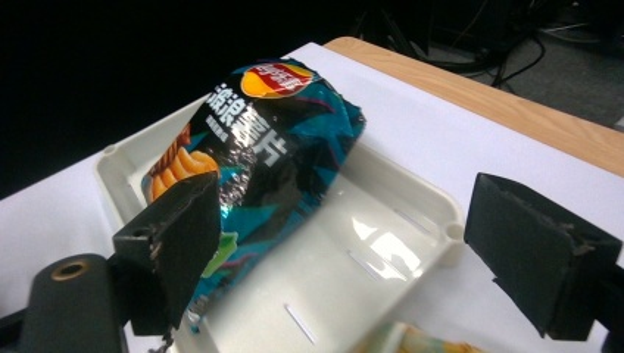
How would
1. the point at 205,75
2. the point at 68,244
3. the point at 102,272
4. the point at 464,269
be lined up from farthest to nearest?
the point at 205,75
the point at 68,244
the point at 464,269
the point at 102,272

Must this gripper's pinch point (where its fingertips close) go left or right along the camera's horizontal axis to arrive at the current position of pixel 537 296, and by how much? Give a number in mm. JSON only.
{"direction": "right", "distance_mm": 41}

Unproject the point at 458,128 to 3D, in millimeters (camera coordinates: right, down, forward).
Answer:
(154, -50, 334)

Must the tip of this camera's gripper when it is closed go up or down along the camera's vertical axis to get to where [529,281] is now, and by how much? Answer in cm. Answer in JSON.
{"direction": "down", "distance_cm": 1.8}

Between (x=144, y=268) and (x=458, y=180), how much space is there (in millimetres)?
283

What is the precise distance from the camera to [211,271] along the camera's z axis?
0.22m

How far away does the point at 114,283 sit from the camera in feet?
0.20

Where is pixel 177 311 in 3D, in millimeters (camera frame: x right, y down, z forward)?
(-29, 30, 70)

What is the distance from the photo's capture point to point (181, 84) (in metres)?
1.05

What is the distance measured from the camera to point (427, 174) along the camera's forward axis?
0.30 metres

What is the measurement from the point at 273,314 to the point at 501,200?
196 millimetres

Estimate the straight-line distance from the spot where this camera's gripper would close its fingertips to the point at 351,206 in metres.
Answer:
0.18

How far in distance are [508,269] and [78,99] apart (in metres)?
1.11

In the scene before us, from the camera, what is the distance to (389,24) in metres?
1.33

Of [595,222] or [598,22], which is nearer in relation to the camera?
[595,222]

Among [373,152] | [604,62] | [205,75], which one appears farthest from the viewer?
[604,62]

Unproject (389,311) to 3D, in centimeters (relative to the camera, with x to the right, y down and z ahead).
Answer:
(5.4, 9.3, 22.0)

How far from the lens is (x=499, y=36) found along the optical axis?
1275 millimetres

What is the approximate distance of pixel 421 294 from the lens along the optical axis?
23.0 cm

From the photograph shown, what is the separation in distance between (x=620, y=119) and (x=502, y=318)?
1.25 metres

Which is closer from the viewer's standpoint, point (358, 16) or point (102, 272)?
point (102, 272)

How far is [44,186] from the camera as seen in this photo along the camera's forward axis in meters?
0.39

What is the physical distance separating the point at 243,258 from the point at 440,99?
11.21 inches

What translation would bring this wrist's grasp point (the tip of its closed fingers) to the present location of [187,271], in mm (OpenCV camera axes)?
(-38, 16, -38)

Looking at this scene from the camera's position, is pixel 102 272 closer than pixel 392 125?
Yes

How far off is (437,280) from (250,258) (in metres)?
0.14

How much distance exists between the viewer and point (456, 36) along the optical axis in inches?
52.63
